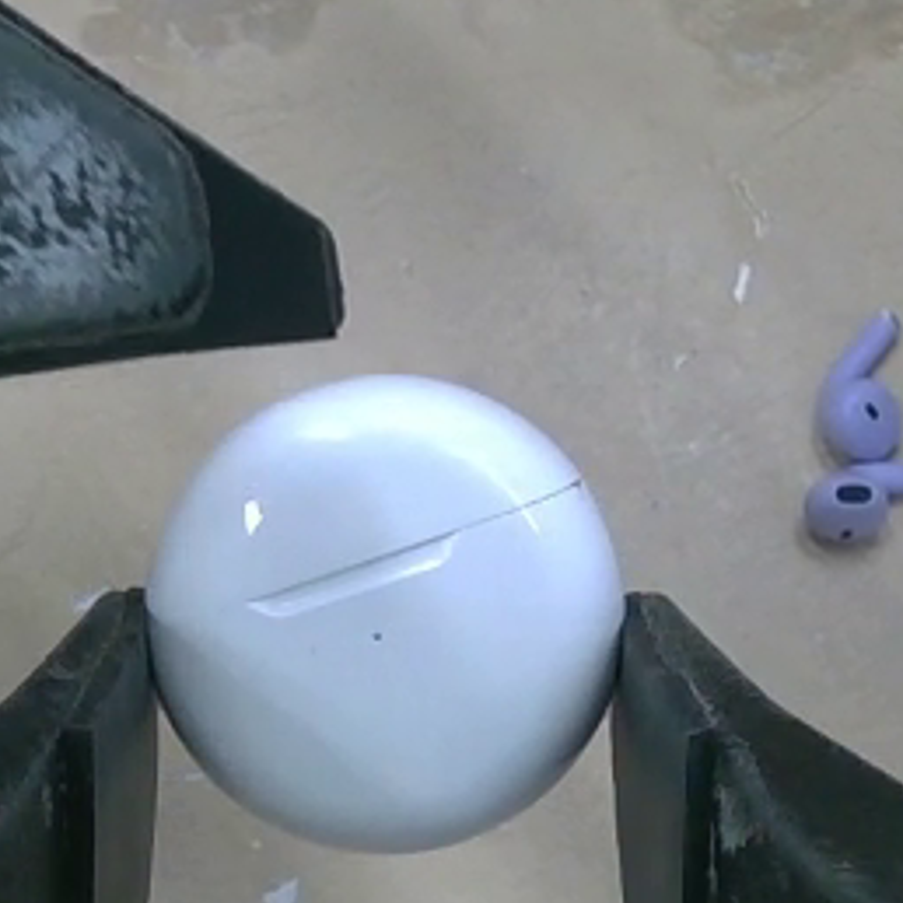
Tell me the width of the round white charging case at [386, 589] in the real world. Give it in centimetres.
5 cm
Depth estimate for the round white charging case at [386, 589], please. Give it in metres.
0.13 m
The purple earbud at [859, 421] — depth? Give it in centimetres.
27 cm
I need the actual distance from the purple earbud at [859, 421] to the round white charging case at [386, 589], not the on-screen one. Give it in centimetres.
16 cm
